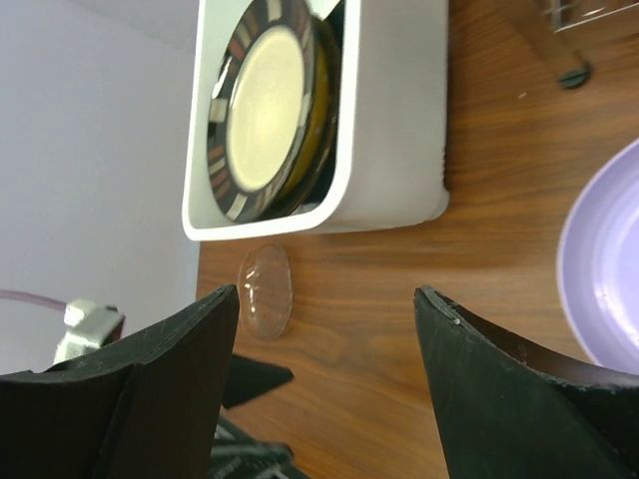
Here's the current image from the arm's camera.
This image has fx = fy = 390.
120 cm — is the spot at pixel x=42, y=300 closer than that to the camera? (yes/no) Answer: Yes.
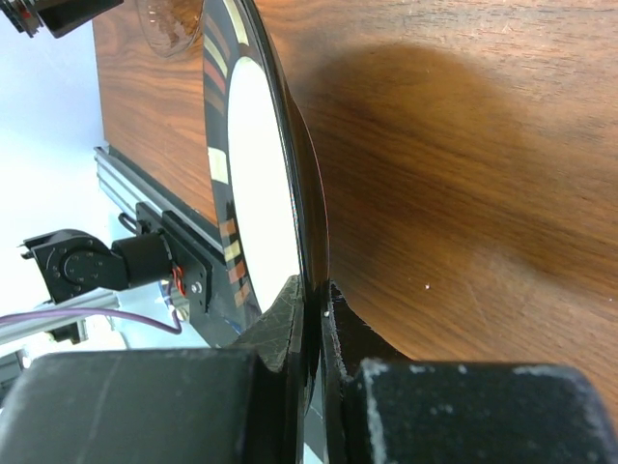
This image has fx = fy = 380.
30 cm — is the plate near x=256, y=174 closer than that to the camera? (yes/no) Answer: Yes.
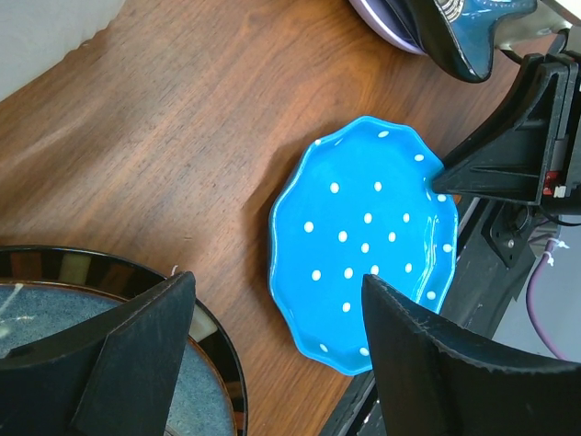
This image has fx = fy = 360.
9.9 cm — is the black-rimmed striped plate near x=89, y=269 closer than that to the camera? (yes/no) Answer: No.
